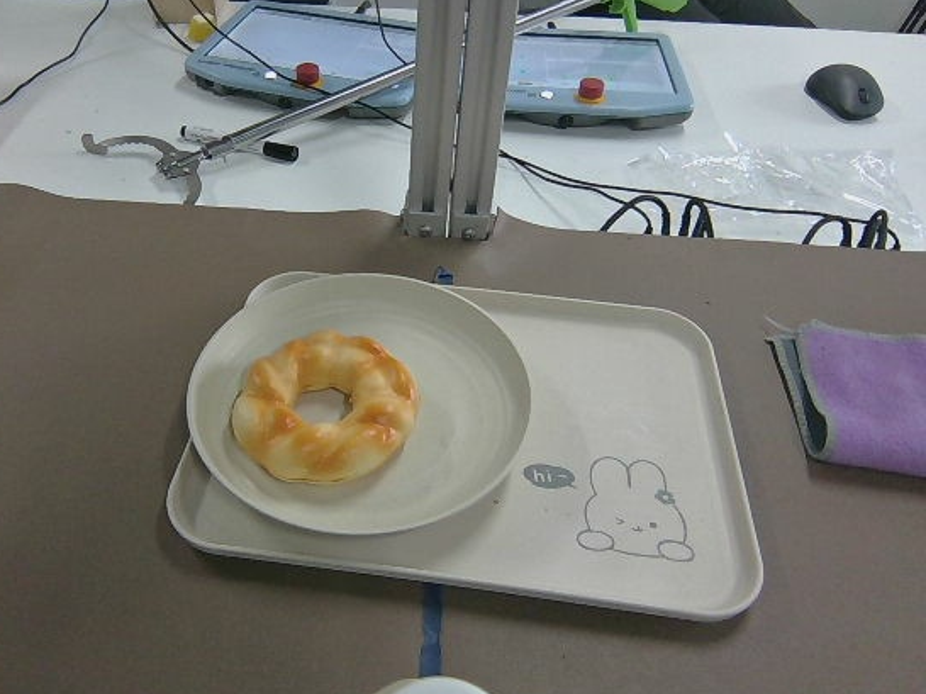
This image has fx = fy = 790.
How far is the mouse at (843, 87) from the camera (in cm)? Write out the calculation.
Actual span ~ 9.2 cm
Opposite edges: (820, 69), (876, 112)
Apparent span = sqrt((876 - 820)**2 + (112 - 69)**2) = 71 px
Distance = focal length * actual span / apparent span = 790 * 9.2 / 71 = 102.4 cm
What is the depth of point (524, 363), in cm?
46.8
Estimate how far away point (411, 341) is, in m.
0.514
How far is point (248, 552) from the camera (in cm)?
39.3
